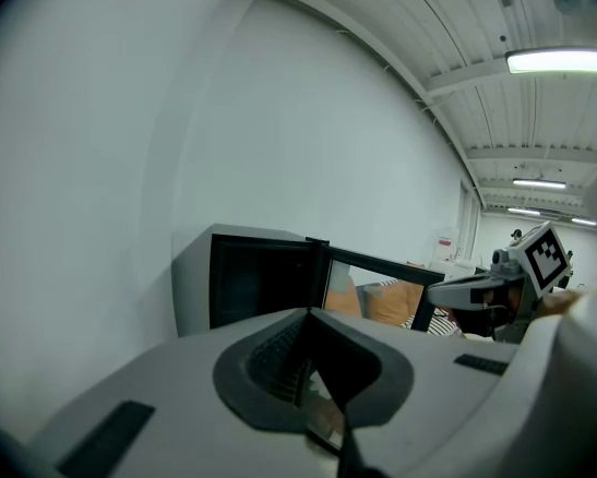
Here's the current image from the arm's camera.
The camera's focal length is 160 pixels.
In the actual world, the spot at (x=175, y=210) is how far from the spot at (x=341, y=164)? Reply in plain English. Answer: My estimate is 0.885 meters.
Between the spot at (x=175, y=210) and the spot at (x=341, y=164), how much farther out is the latter? Reply in plain English. Answer: The gap is 0.292 meters.
Quick one: depth of the spot at (x=191, y=186)? Reply in plain English. Answer: Approximately 0.604 meters.
